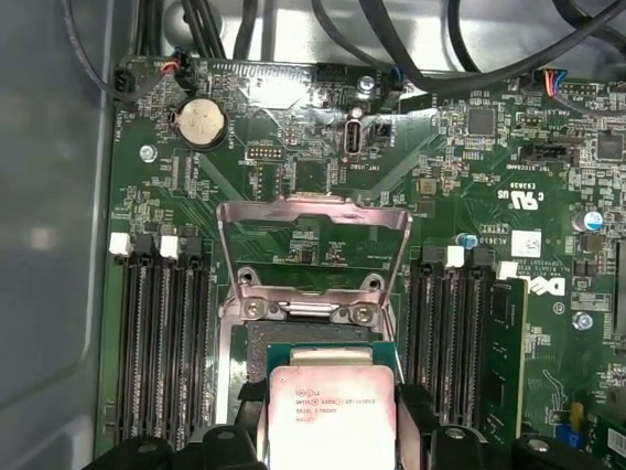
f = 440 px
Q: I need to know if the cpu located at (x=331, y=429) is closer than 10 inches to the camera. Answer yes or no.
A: Yes.
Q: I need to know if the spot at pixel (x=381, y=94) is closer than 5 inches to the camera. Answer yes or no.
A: No.
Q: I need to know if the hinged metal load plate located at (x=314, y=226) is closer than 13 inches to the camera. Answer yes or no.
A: Yes.
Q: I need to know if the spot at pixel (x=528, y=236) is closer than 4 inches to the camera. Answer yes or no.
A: No.
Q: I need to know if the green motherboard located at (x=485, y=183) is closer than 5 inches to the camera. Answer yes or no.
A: No.
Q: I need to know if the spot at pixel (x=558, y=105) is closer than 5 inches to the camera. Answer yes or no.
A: No.
